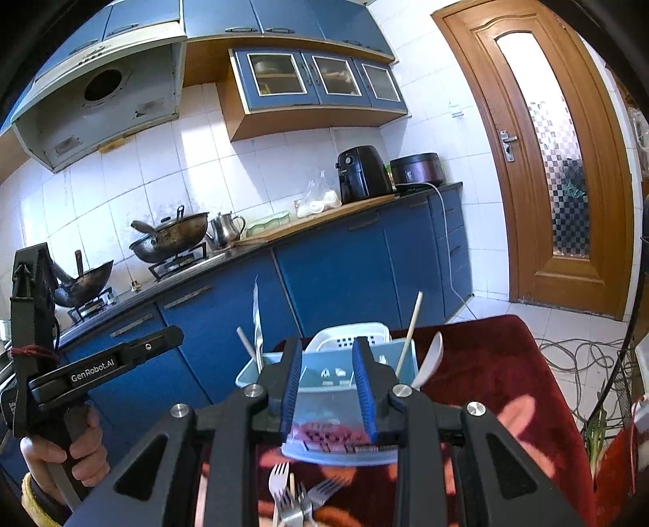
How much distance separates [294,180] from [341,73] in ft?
2.294

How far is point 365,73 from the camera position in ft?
3.558

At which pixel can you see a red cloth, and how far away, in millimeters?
(487, 365), 319 millimeters

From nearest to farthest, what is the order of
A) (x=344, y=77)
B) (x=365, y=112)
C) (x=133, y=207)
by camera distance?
(x=133, y=207), (x=344, y=77), (x=365, y=112)

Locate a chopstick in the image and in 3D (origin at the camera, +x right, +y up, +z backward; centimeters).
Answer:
(410,328), at (8.5, -4.8, -23.5)

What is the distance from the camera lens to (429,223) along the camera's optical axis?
1.161 meters

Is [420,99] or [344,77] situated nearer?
[344,77]

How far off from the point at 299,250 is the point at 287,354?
0.700 metres

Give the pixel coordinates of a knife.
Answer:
(256, 320)

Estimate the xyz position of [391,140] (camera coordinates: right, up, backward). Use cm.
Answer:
(47.6, 102.1, -154.8)

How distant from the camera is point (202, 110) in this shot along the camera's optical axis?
0.950 meters

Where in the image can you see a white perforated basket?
[349,333]

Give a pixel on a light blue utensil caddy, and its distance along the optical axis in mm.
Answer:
[333, 446], 238 mm

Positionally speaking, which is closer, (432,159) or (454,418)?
(454,418)

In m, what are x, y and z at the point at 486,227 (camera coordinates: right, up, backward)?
(0.995, 0.333, -1.273)

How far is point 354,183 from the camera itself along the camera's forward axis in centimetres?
116.5

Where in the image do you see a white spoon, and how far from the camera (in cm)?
[430,359], 21.2 cm

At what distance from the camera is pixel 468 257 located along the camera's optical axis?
4.737ft

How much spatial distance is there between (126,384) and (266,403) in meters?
0.766

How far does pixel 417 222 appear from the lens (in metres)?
1.105

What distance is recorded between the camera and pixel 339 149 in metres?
1.413

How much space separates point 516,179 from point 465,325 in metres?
1.146

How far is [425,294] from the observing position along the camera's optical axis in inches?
47.10
